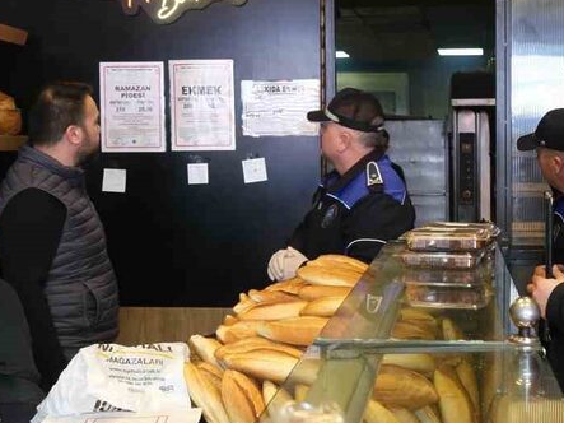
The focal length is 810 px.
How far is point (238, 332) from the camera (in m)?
1.80
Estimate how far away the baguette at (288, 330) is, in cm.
173.6
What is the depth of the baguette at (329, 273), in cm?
213.3
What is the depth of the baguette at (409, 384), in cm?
122.9
